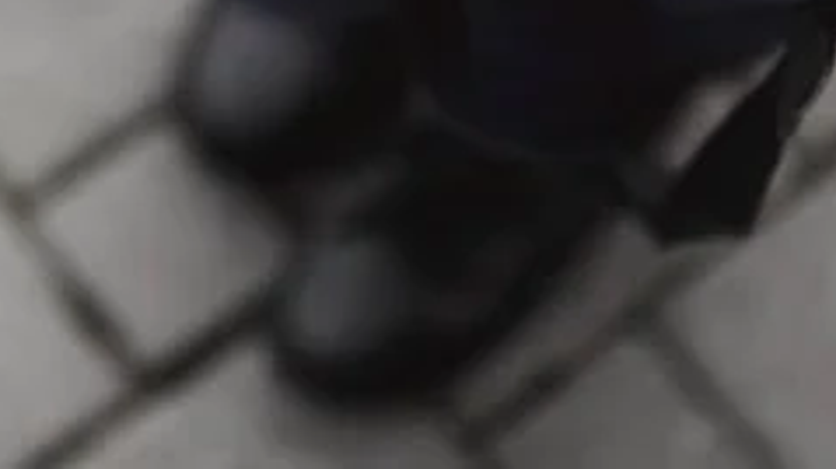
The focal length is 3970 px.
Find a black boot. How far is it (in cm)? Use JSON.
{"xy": [428, 264], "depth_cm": 177.8}
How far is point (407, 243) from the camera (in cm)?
178.5
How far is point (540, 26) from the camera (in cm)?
149.0
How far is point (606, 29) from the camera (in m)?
1.495
